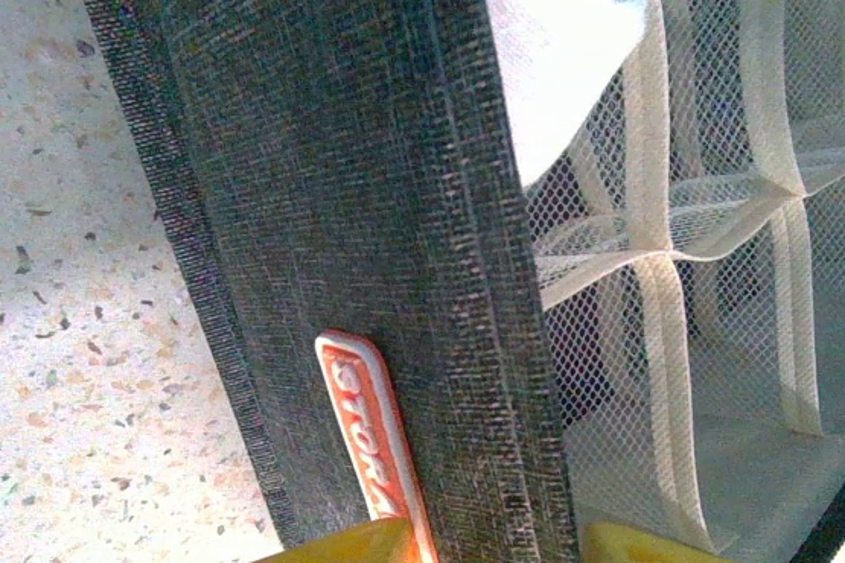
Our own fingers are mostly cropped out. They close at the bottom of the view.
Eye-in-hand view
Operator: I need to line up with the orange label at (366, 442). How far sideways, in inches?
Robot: I need to move sideways to line up with the orange label at (366, 442), and the move is 0.8 inches to the left.
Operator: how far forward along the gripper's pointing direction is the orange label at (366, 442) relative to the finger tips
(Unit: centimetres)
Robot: Depth-wise, along the approach, the orange label at (366, 442) lies in front of the fingers by 1.0 centimetres.
